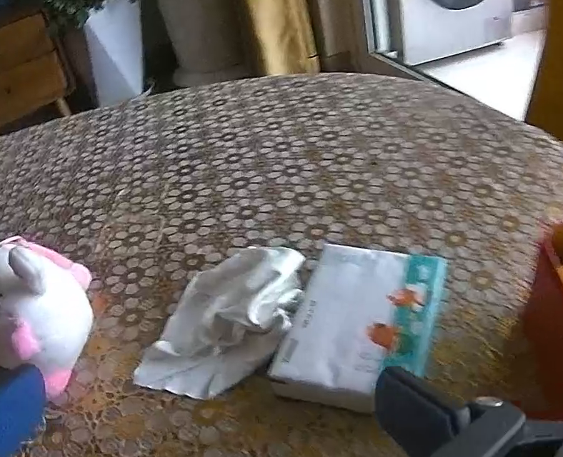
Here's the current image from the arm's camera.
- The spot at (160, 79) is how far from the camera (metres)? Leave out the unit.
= 1.963
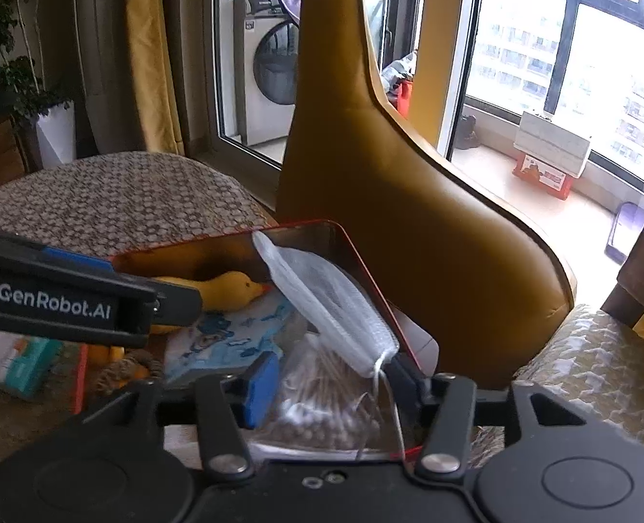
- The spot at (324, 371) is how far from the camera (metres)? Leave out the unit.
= 0.179
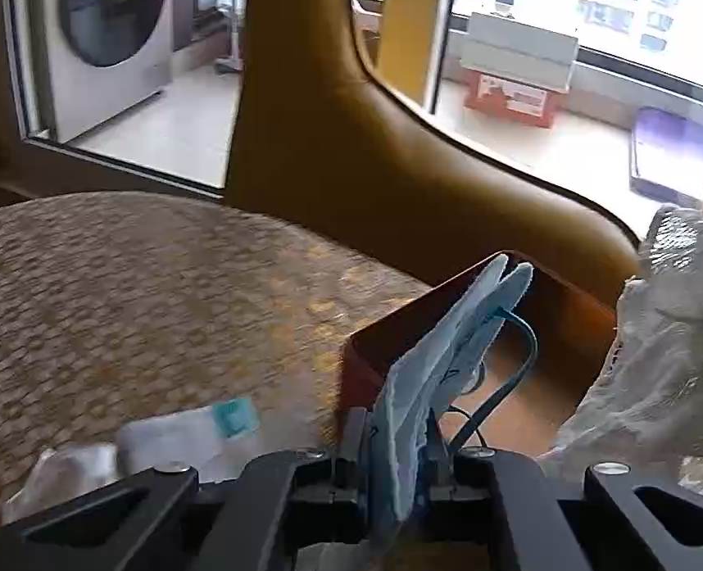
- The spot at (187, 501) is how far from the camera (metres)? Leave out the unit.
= 0.089
